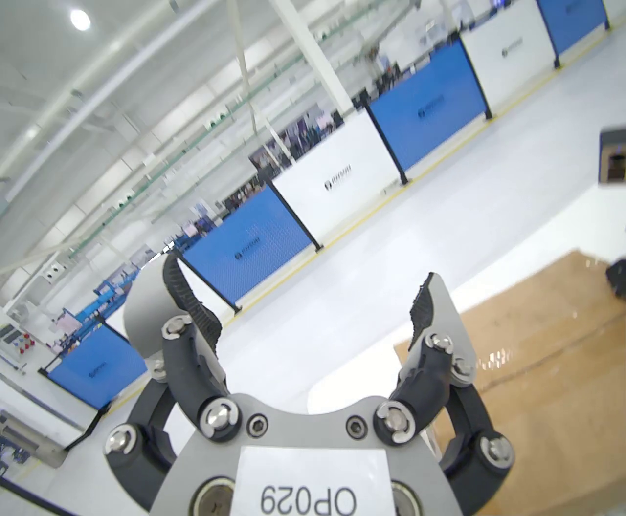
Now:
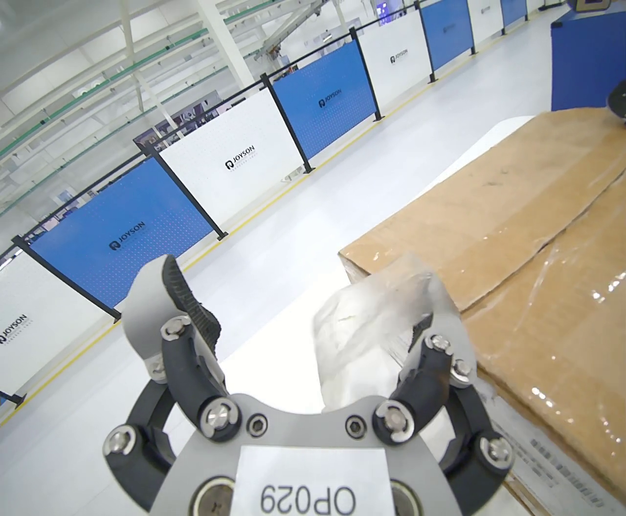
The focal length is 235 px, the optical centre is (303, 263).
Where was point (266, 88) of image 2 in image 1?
[364, 109]
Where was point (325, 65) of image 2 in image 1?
[425, 75]
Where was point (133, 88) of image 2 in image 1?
[248, 113]
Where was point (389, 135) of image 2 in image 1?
[502, 139]
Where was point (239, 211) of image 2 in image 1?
[335, 226]
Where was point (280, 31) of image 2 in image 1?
[379, 33]
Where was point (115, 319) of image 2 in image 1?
[235, 312]
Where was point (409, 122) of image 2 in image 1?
[527, 122]
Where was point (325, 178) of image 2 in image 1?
[424, 190]
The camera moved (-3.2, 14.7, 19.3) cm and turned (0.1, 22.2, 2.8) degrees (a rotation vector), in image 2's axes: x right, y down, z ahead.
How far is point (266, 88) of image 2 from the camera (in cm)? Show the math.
In image 1: (364, 109)
Lens distortion: too large to triangulate
Depth ≈ 247.0 cm
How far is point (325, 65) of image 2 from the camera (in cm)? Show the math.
In image 1: (425, 75)
Lens distortion: too large to triangulate
Depth ≈ 271.1 cm
